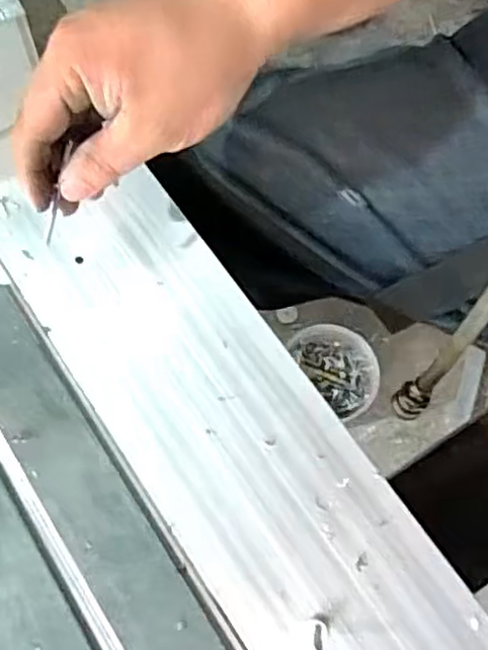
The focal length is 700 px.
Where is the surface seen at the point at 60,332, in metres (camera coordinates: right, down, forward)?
(-0.100, 0.003, 0.371)

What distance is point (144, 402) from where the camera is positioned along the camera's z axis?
35.9cm

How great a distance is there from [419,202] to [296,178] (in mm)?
73

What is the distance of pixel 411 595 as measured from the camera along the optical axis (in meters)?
0.344

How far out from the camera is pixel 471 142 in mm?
400

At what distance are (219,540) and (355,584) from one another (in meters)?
0.067

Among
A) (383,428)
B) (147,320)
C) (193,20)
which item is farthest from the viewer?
(383,428)

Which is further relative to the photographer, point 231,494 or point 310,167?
point 310,167

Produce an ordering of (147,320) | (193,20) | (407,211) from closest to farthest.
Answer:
(193,20) → (147,320) → (407,211)

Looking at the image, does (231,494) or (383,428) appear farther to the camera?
(383,428)

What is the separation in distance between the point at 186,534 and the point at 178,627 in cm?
4.1

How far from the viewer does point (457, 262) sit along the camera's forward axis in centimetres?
42.3

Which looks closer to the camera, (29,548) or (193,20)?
(193,20)

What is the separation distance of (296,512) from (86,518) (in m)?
0.102

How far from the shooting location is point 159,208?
1.291 feet

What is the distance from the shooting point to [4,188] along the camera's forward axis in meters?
0.395

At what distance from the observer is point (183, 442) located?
35.7cm

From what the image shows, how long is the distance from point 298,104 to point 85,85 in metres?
0.163

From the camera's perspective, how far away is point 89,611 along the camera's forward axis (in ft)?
1.084

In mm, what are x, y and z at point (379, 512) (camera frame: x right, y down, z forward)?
(64, 90, 353)

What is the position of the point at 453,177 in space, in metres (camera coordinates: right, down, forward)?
(0.117, -0.085, 0.405)

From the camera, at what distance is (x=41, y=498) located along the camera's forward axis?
0.341 meters

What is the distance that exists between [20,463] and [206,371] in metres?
0.104
